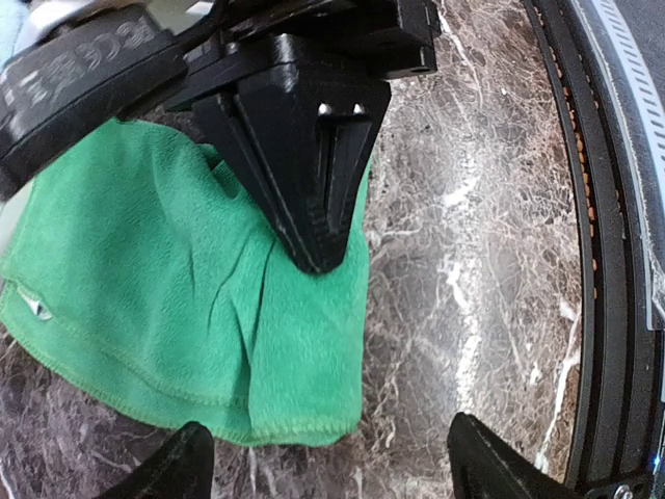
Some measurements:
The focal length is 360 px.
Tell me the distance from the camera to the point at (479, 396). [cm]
It's roughly 16.4 centimetres from the lens.
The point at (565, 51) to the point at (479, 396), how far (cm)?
Roughly 26.3 centimetres in a straight line.
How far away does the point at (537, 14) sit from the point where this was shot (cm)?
21.9 centimetres or so.
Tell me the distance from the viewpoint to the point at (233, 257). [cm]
I'd say 15.6 centimetres.
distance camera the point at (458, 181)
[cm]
18.9 centimetres from the camera.
